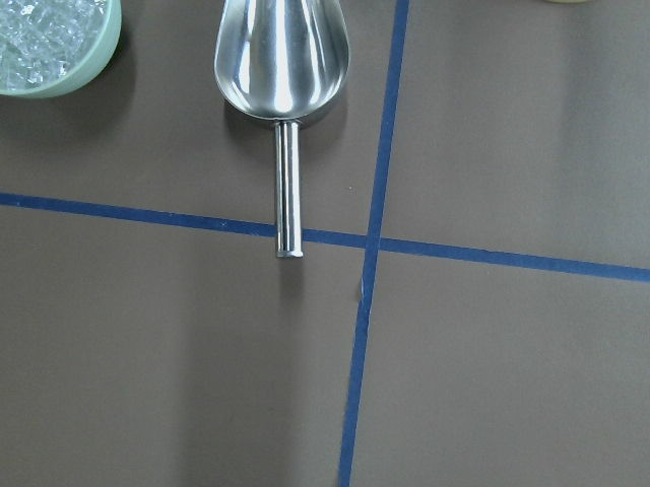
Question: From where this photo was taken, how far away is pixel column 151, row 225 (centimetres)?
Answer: 37.3 cm

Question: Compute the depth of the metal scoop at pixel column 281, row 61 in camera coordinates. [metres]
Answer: 0.349 m

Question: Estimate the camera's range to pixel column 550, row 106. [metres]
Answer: 0.363 m

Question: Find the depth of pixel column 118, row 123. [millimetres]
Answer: 376 mm

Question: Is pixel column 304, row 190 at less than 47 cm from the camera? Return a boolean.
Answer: true

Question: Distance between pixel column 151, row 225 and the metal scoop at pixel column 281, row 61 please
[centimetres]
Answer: 16.3 cm

